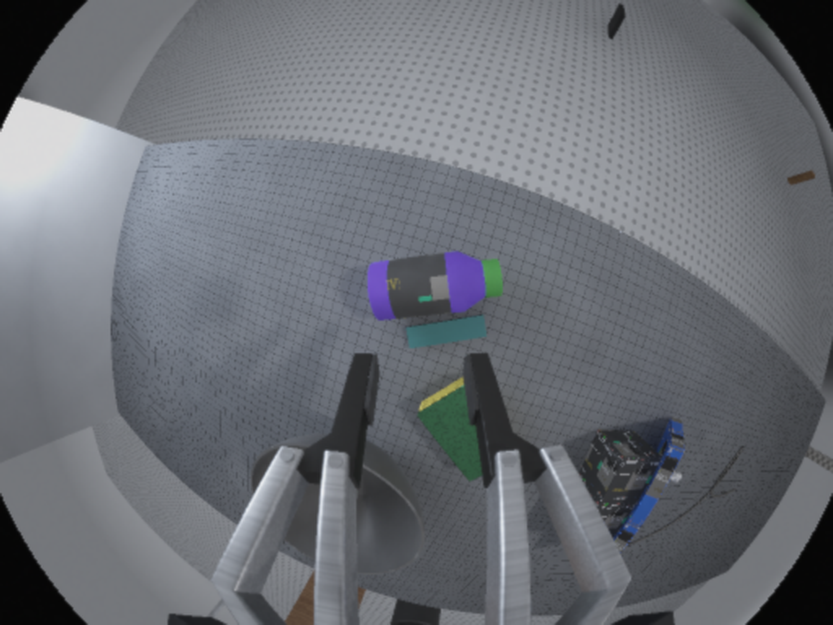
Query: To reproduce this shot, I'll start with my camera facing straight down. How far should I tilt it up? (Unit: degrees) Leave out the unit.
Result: 9
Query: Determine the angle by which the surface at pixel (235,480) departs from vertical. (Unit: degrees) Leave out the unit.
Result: 90
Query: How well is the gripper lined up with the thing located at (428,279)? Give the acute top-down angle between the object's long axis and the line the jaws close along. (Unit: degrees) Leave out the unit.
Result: 7
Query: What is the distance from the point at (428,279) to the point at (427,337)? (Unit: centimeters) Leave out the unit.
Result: 6.5
